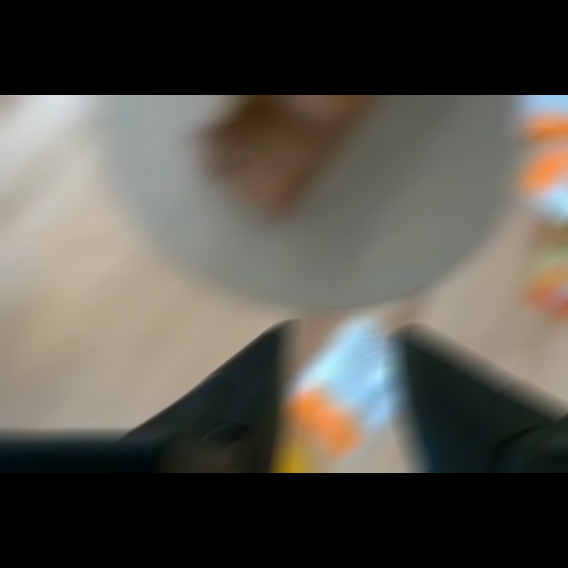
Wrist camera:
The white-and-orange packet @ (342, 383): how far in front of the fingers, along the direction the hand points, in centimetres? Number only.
17.3

